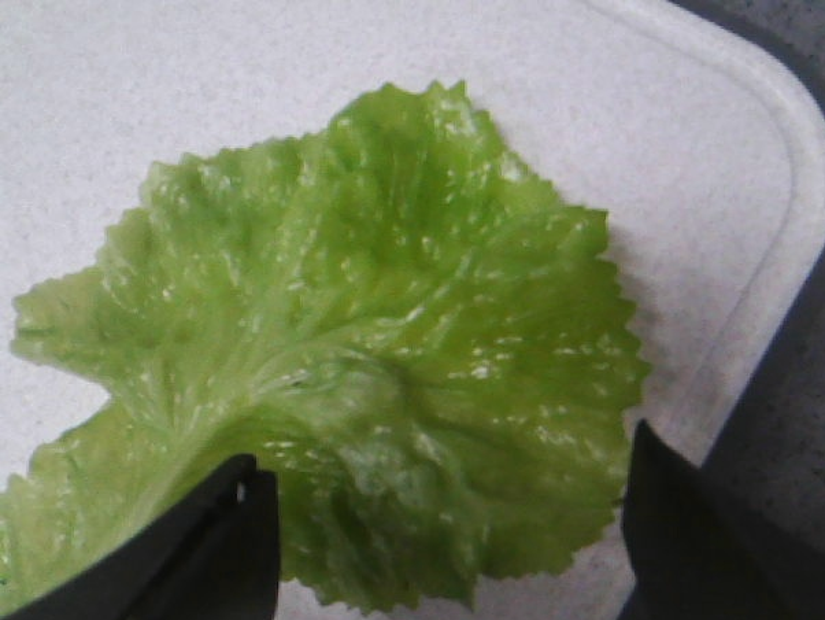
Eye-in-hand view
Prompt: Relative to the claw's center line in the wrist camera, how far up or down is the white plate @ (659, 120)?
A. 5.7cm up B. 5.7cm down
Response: A

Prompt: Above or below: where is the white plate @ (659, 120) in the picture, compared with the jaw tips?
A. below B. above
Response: B

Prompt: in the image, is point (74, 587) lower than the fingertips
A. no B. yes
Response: B

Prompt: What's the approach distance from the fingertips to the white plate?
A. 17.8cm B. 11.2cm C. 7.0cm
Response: C

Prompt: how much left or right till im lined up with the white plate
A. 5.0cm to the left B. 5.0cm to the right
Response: B

